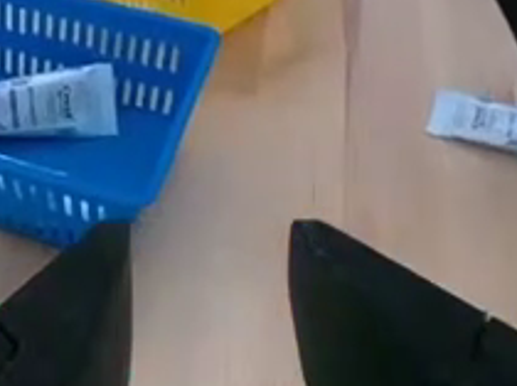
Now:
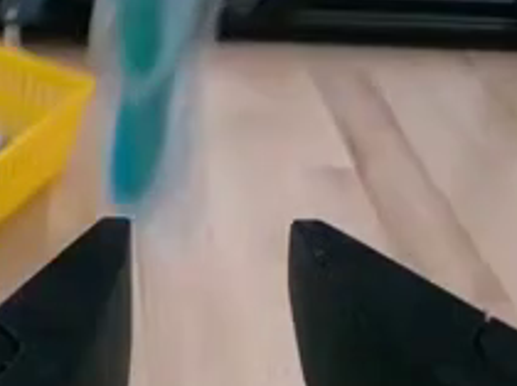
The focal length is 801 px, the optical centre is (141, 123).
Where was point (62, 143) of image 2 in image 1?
out of view
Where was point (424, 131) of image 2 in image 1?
out of view
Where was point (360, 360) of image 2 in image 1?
on the gripper
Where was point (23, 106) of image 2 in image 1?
out of view
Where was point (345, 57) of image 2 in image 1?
out of view
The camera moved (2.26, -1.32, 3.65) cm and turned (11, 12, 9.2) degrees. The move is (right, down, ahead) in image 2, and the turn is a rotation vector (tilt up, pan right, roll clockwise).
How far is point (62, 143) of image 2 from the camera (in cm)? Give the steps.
Same point in image 1: out of view, so can't triangulate
Depth by eye ≈ 43.6 cm
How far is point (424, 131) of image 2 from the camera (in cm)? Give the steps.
Same point in image 1: out of view, so can't triangulate
Depth by eye ≈ 52.8 cm
